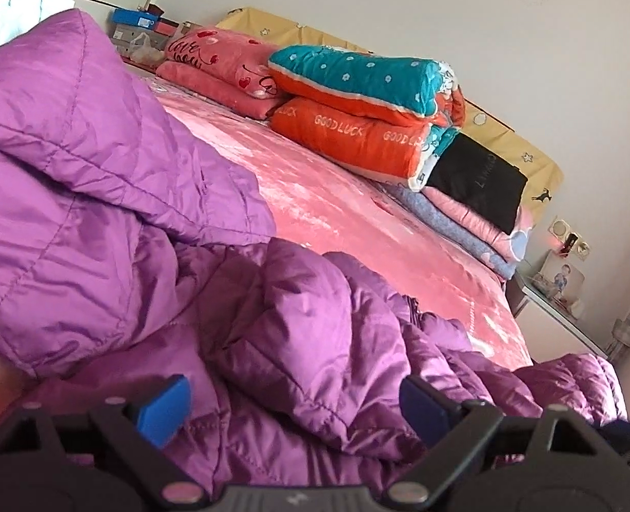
**Question:** Of the black cushion located at <478, 177> and the big purple quilted jacket located at <103, 218>, which one is farther from the camera?
**Answer:** The black cushion

**Question:** Depth reading at point <579, 315>? Use cm.
**Answer:** 143.9 centimetres

**Question:** Work out how far point <44, 277> is from the camera's viewpoint. Use cm.
**Answer:** 12.2 centimetres

**Question:** Can you measure the big purple quilted jacket located at <103, 218> to the black cushion located at <478, 177>? Use cm.
**Answer:** 132.2 centimetres

**Question:** Please report the distance between the lens and point <295, 386>. Use cm.
**Answer:** 15.4 centimetres

